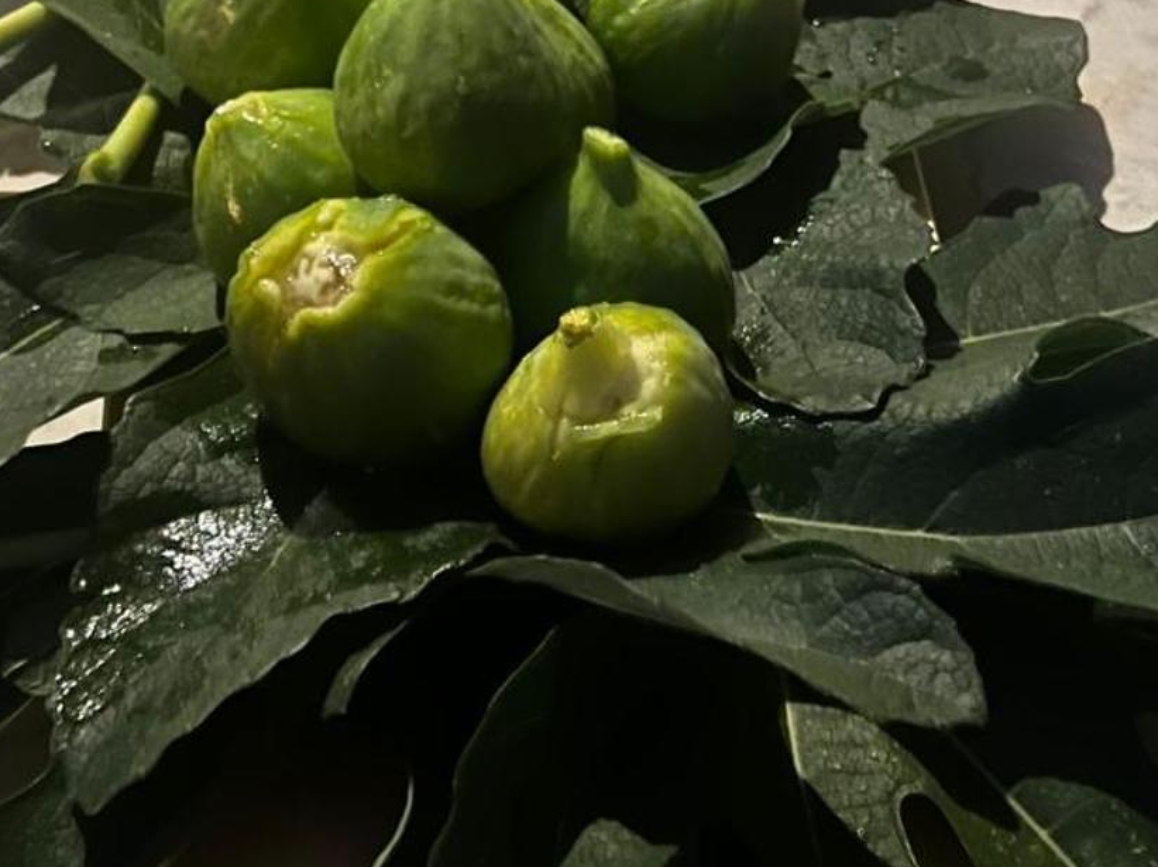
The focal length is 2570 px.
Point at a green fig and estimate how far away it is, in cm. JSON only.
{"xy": [368, 330], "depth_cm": 44.6}
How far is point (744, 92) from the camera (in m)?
0.520
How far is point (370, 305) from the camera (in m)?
0.446
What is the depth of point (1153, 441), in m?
0.450
